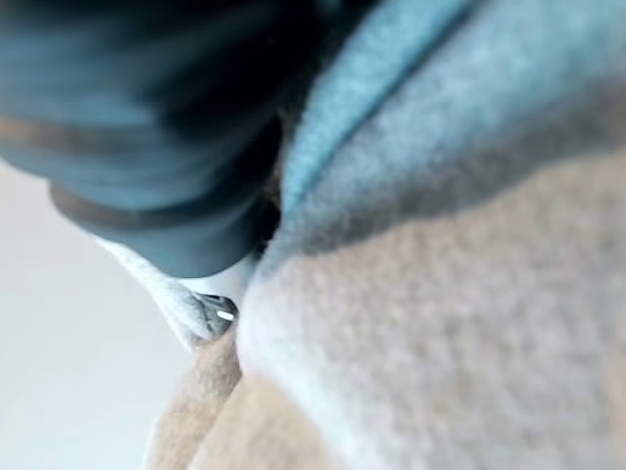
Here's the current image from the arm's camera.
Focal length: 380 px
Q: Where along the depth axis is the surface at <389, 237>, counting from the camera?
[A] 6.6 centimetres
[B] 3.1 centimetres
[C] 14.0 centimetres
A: A
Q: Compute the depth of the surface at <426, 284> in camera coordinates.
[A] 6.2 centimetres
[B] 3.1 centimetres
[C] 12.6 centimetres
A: A
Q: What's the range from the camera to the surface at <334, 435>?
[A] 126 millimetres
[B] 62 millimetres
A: B
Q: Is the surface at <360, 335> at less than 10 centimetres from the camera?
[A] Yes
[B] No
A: A
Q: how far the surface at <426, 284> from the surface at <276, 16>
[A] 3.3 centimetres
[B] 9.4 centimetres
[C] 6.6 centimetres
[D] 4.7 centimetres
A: D
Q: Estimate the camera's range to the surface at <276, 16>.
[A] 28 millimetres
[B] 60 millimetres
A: B
